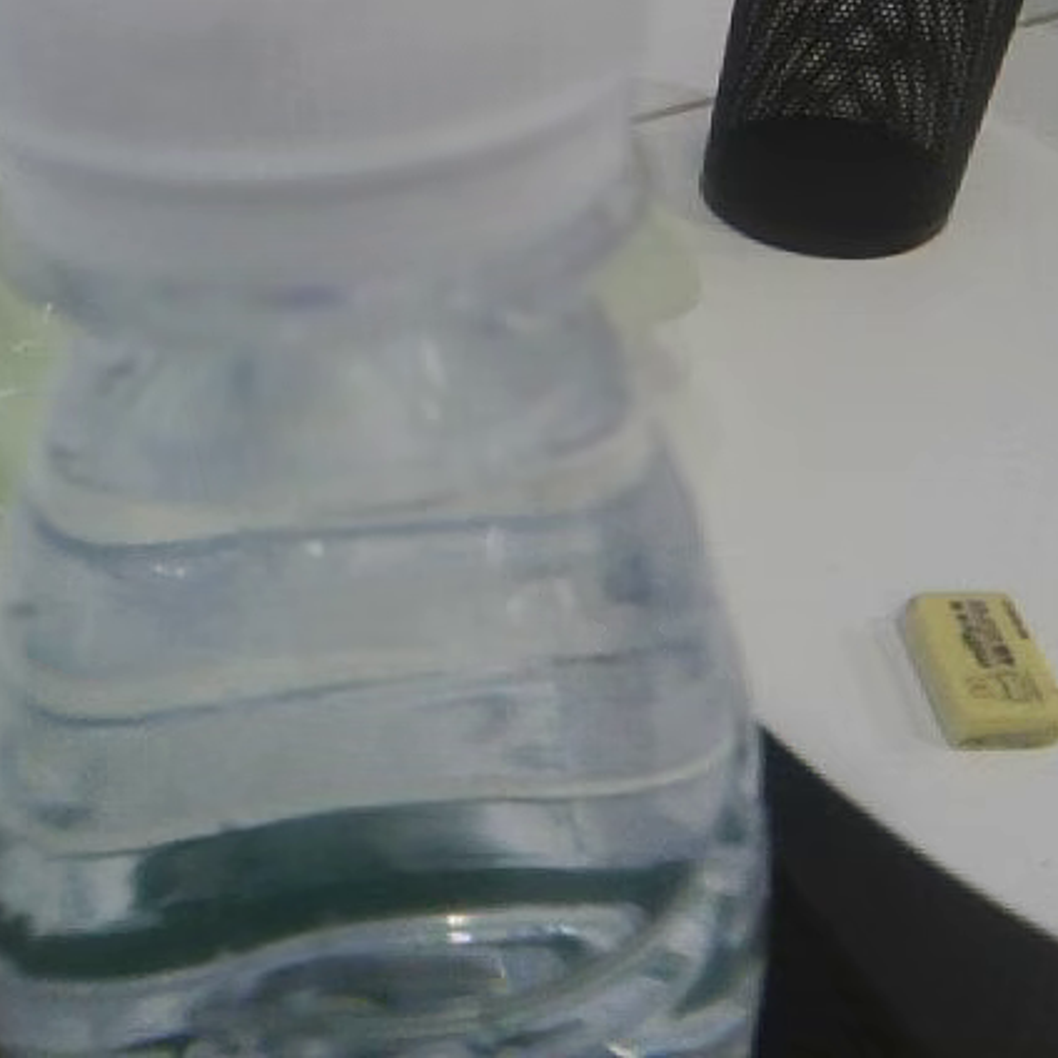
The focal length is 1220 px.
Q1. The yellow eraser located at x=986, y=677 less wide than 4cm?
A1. yes

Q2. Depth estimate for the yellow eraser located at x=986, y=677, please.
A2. 25.2cm

